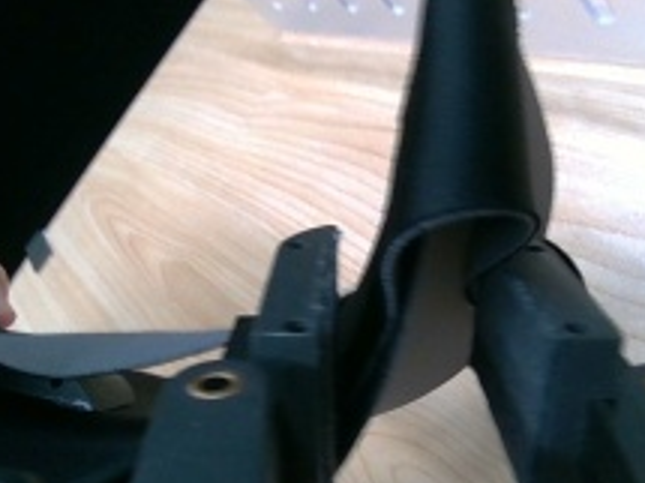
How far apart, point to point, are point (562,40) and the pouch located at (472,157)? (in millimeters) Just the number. 212
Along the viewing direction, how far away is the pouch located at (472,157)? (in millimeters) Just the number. 80
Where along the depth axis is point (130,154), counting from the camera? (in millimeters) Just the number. 524
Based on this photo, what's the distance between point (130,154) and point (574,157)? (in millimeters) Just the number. 372
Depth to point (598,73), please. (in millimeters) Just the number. 261
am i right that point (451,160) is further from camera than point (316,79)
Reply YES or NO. NO
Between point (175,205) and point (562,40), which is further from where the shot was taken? point (175,205)
